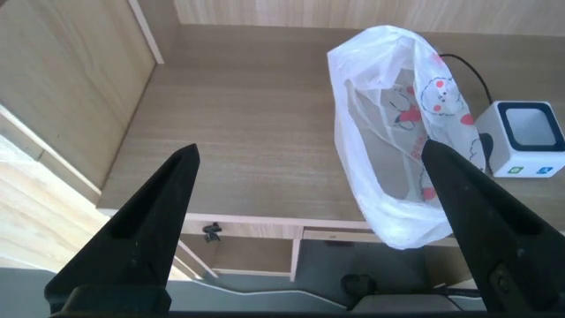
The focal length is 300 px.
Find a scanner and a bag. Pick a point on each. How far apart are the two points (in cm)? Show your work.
Scanner: pixel (527, 137), depth ≈ 44.6 cm
Bag: pixel (397, 132), depth ≈ 51.8 cm
Gap across the image ≈ 17.1 cm
Depth gap = 51.8 − 44.6 = 7.2 cm
Total distance = √(gap across the image² + depth gap²) = √(17.1² + 7.2²) = 18.6 cm
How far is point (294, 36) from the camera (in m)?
0.67
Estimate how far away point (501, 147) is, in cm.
45.2
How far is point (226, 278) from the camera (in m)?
1.07
